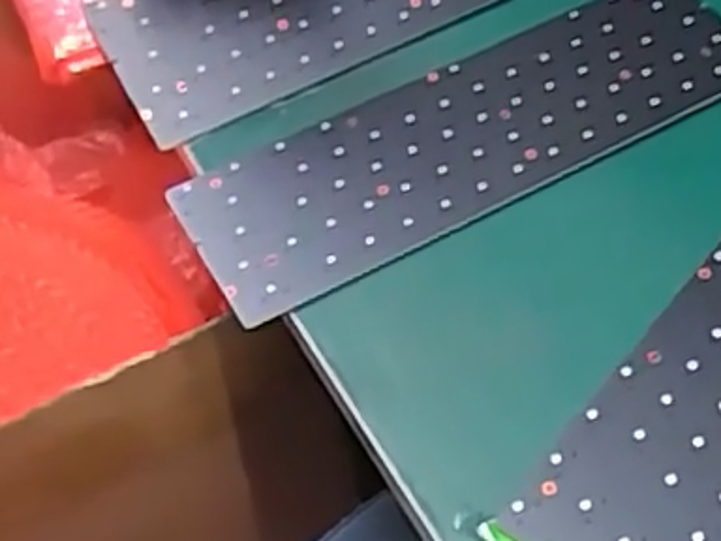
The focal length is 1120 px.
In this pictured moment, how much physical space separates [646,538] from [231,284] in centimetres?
20.1

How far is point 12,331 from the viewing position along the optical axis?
91.4cm

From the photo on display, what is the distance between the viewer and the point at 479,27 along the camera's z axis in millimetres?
580

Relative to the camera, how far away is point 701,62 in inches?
21.15

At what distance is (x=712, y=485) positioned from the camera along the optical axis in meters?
0.39

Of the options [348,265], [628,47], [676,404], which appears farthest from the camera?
[628,47]

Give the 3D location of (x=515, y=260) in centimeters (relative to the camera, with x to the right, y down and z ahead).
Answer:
(6.7, -0.4, 47.9)

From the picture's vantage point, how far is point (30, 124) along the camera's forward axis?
1.19 meters

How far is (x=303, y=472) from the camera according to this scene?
81.1 centimetres

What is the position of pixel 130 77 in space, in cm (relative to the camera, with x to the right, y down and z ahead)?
(-11.4, -9.5, 56.7)

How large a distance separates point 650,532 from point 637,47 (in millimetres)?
264

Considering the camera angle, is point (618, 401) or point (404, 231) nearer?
point (618, 401)

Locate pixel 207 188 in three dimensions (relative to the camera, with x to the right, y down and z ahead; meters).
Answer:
(-0.070, -0.038, 0.524)

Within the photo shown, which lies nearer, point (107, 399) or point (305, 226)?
point (305, 226)

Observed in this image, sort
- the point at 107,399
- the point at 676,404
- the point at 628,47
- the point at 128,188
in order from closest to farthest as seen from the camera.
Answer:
the point at 676,404 → the point at 628,47 → the point at 107,399 → the point at 128,188

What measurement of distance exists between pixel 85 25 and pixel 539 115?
9.16 inches

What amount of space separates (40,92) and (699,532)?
937 mm

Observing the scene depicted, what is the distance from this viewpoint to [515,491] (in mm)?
402

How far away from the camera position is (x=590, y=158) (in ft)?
1.67

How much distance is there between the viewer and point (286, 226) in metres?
0.50

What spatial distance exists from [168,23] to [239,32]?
0.04 metres

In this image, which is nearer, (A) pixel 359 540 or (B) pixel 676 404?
(B) pixel 676 404
